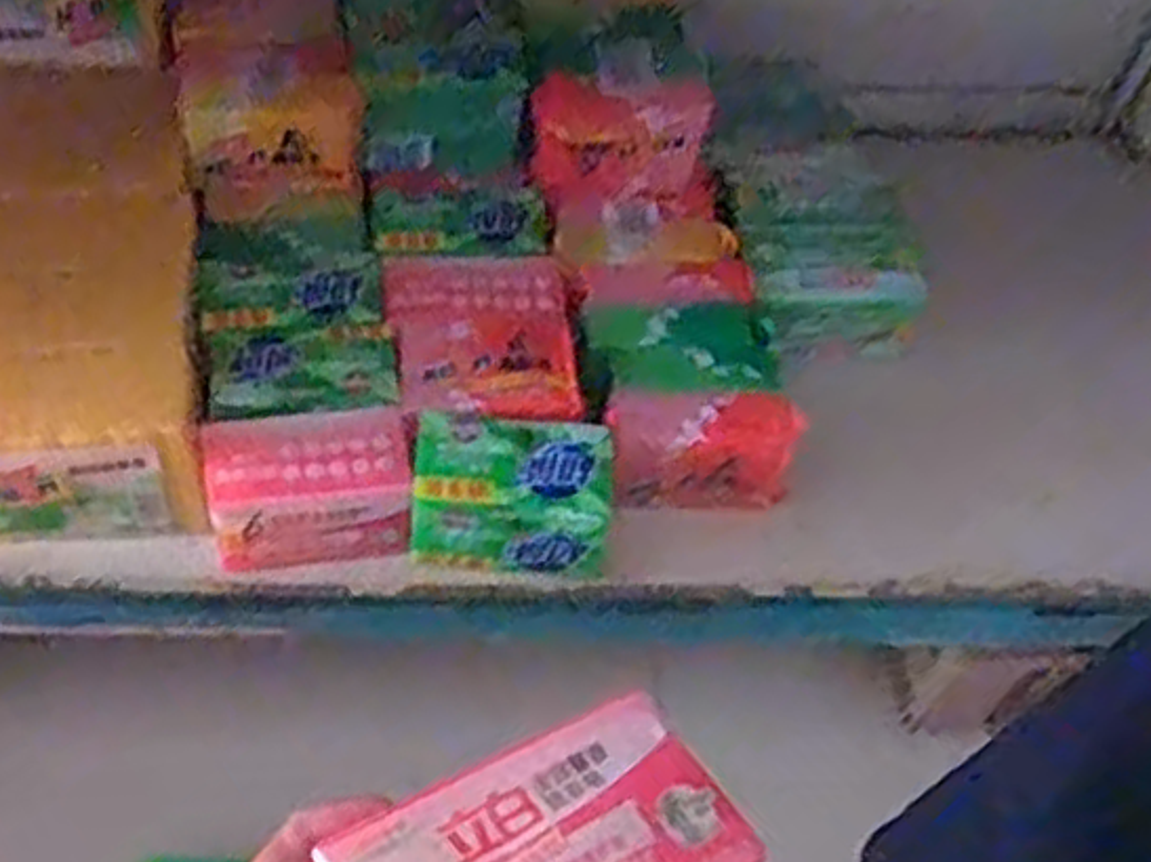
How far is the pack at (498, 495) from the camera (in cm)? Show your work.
Opposite edges: (412, 495), (613, 495)
Actual size ≈ 11.3 cm
Size in pixels = 613 - 412 = 201 px
Focal length ≈ 1320 px
Depth = focal length × actual size / size in pixels = 1320 × 11.3 / 201 = 74.2 cm
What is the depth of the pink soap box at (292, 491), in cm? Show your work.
Opposite edges: (202, 487), (411, 487)
Actual size ≈ 11.7 cm
Size in pixels = 411 - 202 = 209 px
Depth = focal length × actual size / size in pixels = 1320 × 11.7 / 209 = 73.9 cm
